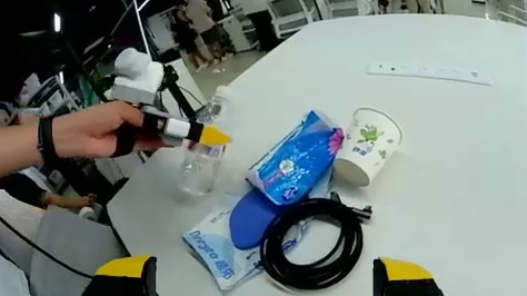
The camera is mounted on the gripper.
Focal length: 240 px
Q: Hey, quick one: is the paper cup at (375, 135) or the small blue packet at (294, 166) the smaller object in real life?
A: the paper cup
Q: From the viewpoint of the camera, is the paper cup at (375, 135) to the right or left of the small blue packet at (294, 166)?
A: right
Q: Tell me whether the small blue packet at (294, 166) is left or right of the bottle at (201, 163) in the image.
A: right
